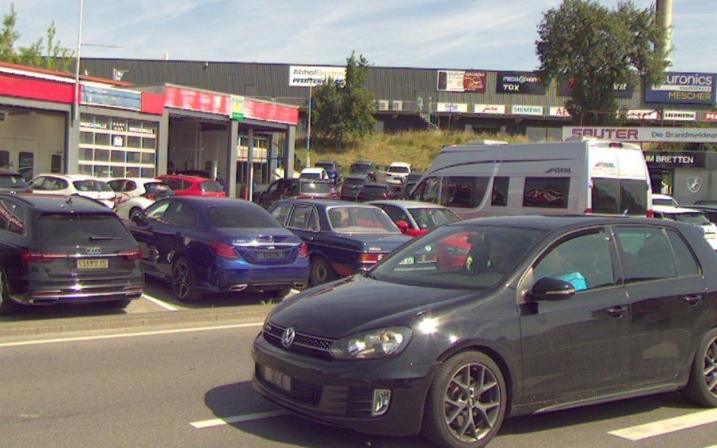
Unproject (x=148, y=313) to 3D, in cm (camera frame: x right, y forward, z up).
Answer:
(-254, 917, -104)

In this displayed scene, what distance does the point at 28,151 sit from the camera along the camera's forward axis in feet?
103

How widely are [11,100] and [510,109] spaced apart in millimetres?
64224

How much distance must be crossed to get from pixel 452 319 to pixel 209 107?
29287 mm

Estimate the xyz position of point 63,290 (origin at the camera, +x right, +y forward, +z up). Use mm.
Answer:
(-3520, 8953, -775)

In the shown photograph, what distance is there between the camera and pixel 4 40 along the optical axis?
44.7 m

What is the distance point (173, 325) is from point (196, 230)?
212cm

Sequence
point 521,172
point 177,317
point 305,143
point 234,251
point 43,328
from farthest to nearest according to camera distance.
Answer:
point 305,143
point 521,172
point 234,251
point 177,317
point 43,328

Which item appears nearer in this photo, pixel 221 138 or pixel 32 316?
pixel 32 316

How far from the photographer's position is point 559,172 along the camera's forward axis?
50.7ft

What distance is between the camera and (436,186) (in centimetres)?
1799

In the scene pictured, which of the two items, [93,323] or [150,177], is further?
[150,177]

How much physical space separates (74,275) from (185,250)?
6.69ft

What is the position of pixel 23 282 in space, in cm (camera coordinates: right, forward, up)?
(-391, 868, -67)

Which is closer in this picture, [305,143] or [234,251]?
[234,251]

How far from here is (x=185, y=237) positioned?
10.8 meters

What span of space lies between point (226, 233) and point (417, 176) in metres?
8.68

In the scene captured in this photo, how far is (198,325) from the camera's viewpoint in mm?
8832

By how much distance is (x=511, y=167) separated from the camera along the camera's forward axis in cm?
1635

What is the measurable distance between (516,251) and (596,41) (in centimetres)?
5959

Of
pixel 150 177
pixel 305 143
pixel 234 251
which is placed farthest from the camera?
pixel 305 143

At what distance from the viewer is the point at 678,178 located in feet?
123

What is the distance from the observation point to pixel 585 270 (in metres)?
6.54
